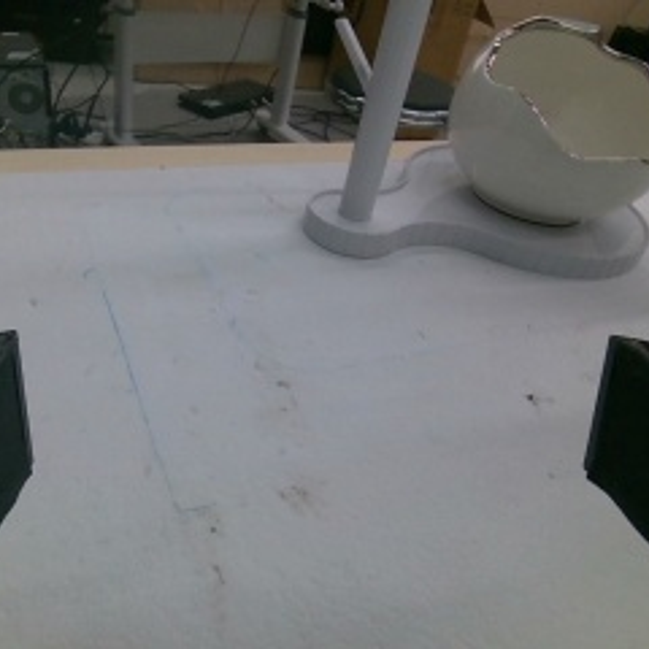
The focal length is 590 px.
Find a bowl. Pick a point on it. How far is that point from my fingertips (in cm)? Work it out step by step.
Where the fingertips would meet: pixel (299, 363), depth ≈ 11.4 cm
Bowl: pixel (569, 125), depth ≈ 41.1 cm
Forward = object depth − fingertip depth = 41.1 − 11.4 = 29.7 cm
Right of the fingertips ≈ 21.5 cm
Down from the fingertips ≈ -14.7 cm
Distance = √(forward² + right² + down²) = √(29.7² + 21.5² + (-14.7)²) = 39.5 cm
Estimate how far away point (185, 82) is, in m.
2.44
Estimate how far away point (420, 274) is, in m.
0.34
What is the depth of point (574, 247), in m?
0.36
